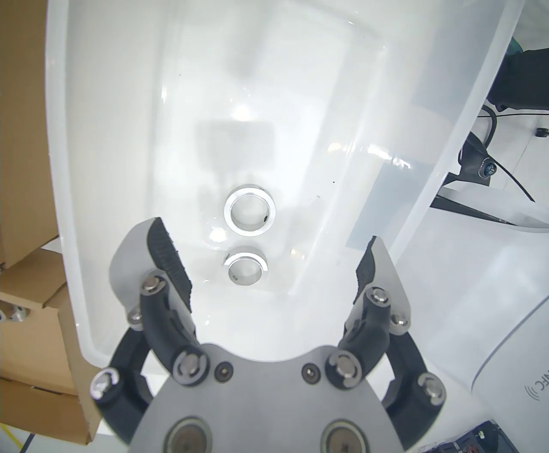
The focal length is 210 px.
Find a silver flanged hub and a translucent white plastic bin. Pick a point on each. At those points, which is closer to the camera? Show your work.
Silver flanged hub: at (250, 209), depth ≈ 20.3 cm
Translucent white plastic bin: at (348, 107), depth ≈ 17.4 cm
Comparison: 17.4 < 20.3
Closer: translucent white plastic bin
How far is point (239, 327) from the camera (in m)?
0.27
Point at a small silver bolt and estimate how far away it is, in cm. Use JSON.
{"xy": [433, 387], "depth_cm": 6.2}
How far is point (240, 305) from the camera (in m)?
0.26
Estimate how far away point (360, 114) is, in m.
0.18
